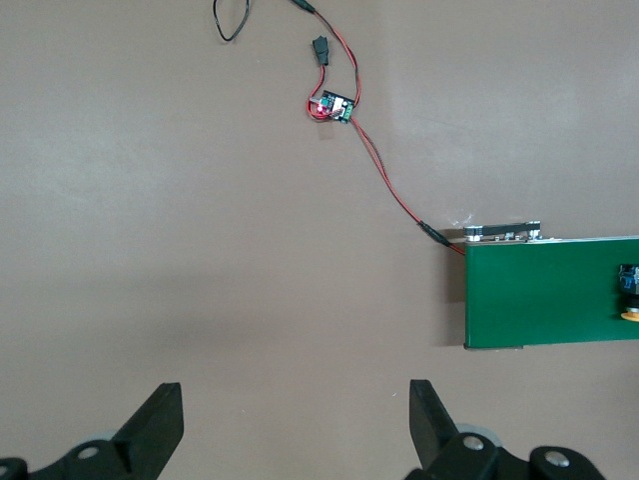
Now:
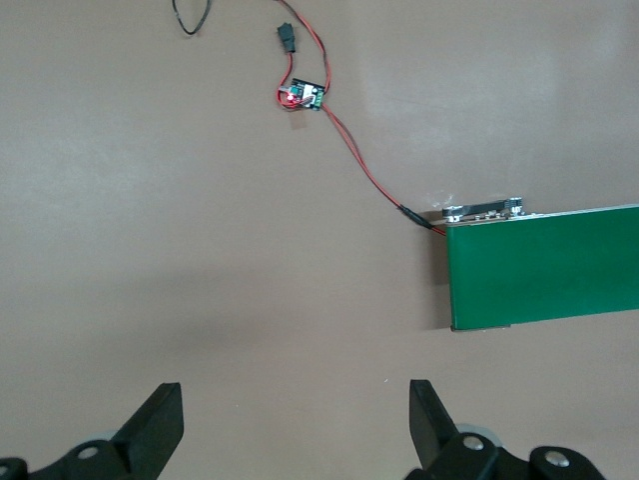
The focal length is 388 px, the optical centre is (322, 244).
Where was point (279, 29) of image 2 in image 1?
[314, 42]
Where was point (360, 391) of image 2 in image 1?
[368, 403]
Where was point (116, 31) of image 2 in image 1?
[154, 33]
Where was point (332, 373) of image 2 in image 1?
[342, 383]
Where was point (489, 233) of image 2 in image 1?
[507, 254]
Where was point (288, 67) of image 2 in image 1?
[320, 79]
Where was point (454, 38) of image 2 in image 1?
[483, 62]
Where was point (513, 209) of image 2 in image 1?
[531, 232]
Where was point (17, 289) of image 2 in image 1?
[33, 279]
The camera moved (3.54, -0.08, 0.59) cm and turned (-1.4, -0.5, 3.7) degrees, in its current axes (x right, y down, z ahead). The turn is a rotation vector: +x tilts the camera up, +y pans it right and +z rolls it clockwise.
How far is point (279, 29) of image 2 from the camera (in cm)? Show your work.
Match in image 1: (314, 42)
Lens distortion: small
Without the rotation = (314, 42) rotated by (1.4, 0.5, -3.7) degrees = (304, 31)
Disparity in x = 304 - 279 = 25 px
Pixels from centre = 304 - 322 = -18 px
Depth = (focal length * move right - pixels from centre * move ahead) / disparity = (388 * 3.54 - (-18) * 0.59) / 25 = (1373.52 - (-10.62)) / 25 = 1384.14 / 25 = 55.4 cm
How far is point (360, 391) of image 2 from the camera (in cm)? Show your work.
Match in image 1: (368, 403)
Lens distortion: small
Without the rotation = (368, 403) rotated by (1.4, 0.5, -3.7) degrees = (381, 389)
Disparity in x = 381 - 360 = 21 px
Pixels from centre = 381 - 322 = 59 px
Depth = (focal length * move right - pixels from centre * move ahead) / disparity = (388 * 3.54 - 59 * 0.59) / 21 = (1373.52 - 34.81) / 21 = 1338.71 / 21 = 63.7 cm
